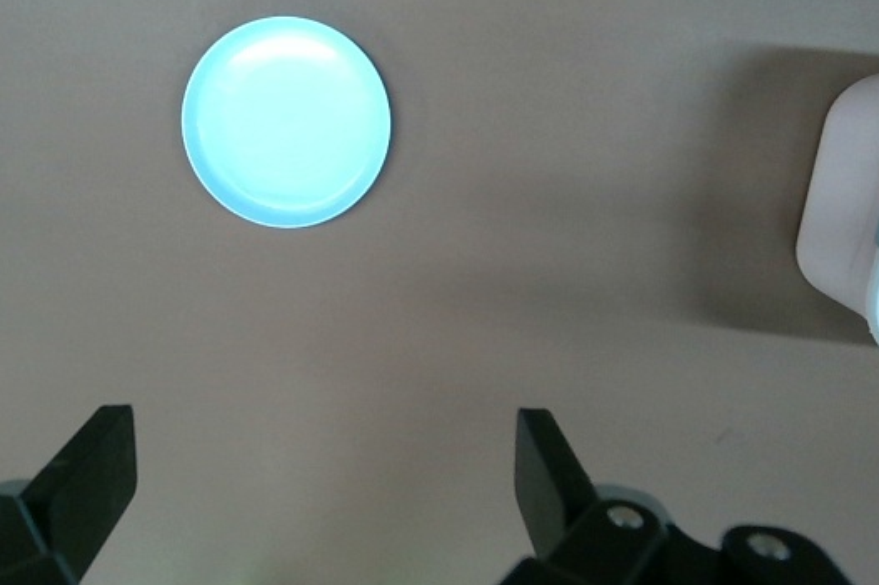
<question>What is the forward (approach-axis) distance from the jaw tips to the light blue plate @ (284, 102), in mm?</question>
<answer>The light blue plate @ (284, 102) is 425mm ahead.</answer>
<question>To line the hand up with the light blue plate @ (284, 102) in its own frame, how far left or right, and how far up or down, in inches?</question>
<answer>Move the gripper 2.5in left and 4.4in up.</answer>
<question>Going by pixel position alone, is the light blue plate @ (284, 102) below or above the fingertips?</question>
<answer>In the image, the light blue plate @ (284, 102) is above the fingertips.</answer>
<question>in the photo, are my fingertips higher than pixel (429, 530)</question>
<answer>Yes.</answer>
